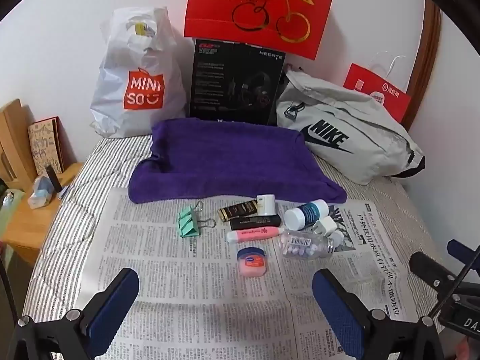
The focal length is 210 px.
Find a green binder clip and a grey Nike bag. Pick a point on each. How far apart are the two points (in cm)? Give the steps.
Green binder clip: at (189, 227), depth ≈ 28.4 cm
Grey Nike bag: at (344, 126), depth ≈ 40.1 cm
Offset in the image plane ≈ 39.8 cm
Depth offset = 40.1 - 28.4 = 11.7 cm
Distance = sqrt(offset in the image plane^2 + depth offset^2) = sqrt(39.8^2 + 11.7^2) = 41.5 cm
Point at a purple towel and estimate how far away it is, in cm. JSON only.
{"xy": [198, 158], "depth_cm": 40.4}
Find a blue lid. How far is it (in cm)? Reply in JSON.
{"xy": [245, 251], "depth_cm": 26.3}
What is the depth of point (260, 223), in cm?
30.8
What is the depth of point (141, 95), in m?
0.352
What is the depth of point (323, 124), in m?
0.428
